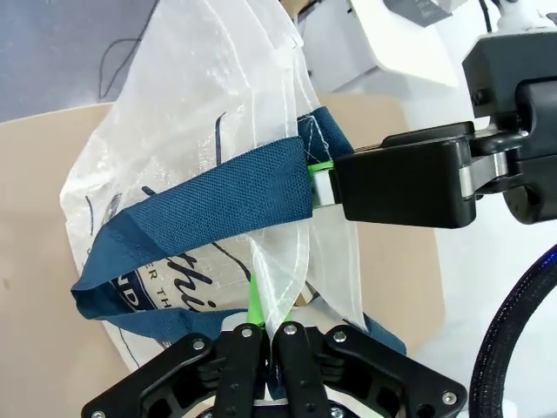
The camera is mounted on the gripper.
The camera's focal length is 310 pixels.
Need depth of the point at [36, 320] from the camera.
1: 26.8 centimetres 2: 6.5 centimetres 3: 13.2 centimetres 4: 54.5 centimetres
1: 26.8 centimetres
camera to the point at [22, 284] distance pls
1: 51.7 centimetres 2: 26.4 centimetres
2: 26.4 centimetres
Could you work out the distance between the point at [219, 360] and the point at [36, 320]?
1: 19.4 centimetres 2: 52.5 centimetres 3: 31.9 centimetres
3: 31.9 centimetres
Which is at a greater distance from the camera, the point at [72, 111] or the point at [169, 197]?
1: the point at [169, 197] 2: the point at [72, 111]
2: the point at [72, 111]
which one is more distant the point at [219, 360] or the point at [261, 306]
1: the point at [219, 360] 2: the point at [261, 306]
2: the point at [261, 306]
How far away from the viewer does the point at [362, 215] sit?
1: 8.1 centimetres 2: 12.2 centimetres 3: 3.6 centimetres 4: 5.4 centimetres
2: 12.2 centimetres
